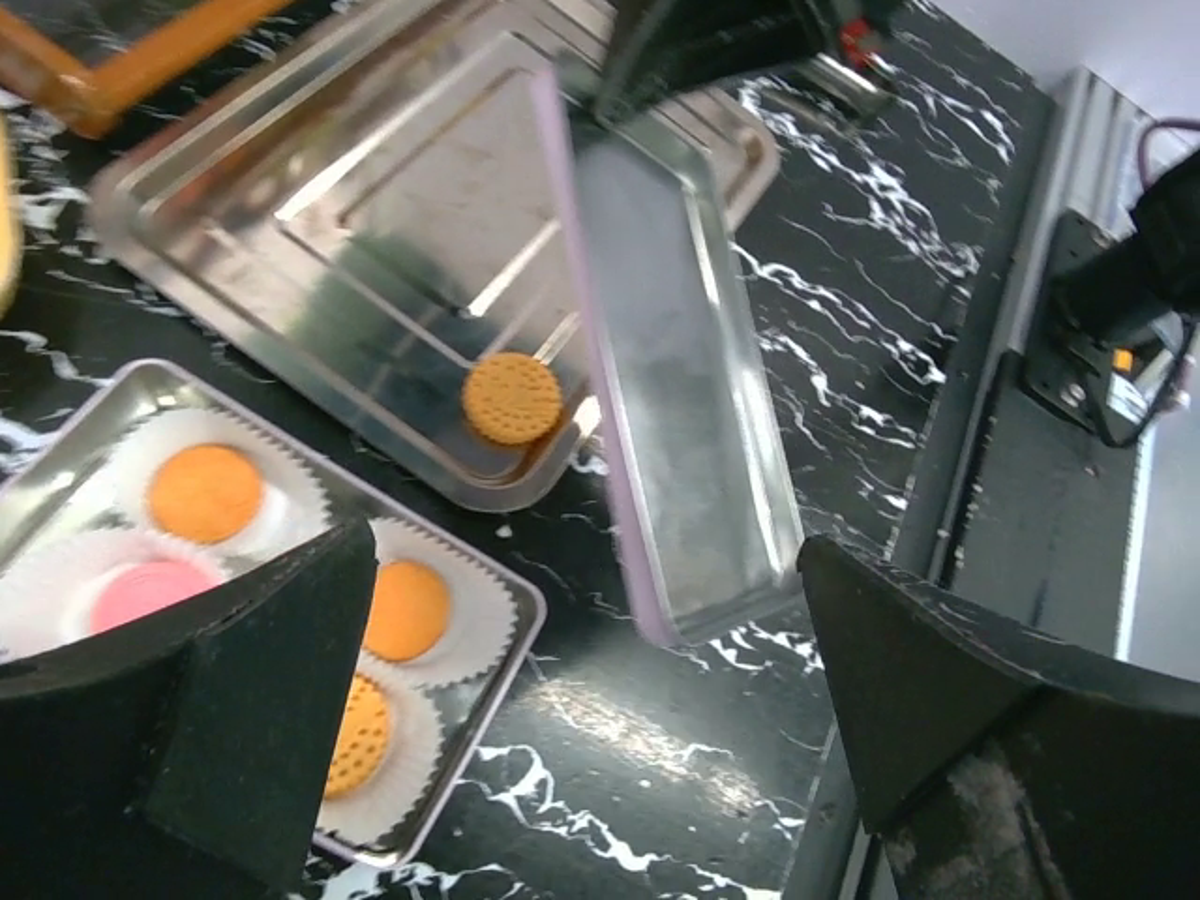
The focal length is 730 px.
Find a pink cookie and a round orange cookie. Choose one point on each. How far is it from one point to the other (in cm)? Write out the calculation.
Pink cookie: pixel (143, 589), depth ≈ 28.2 cm
Round orange cookie: pixel (409, 608), depth ≈ 31.6 cm
Offset in the image plane ≈ 9.6 cm
Depth offset = 31.6 - 28.2 = 3.4 cm
Distance = √(offset in the image plane² + depth offset²) = √(9.6² + 3.4²) = 10.2 cm
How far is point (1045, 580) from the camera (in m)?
0.45
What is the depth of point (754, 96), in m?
0.53
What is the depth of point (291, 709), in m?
0.11
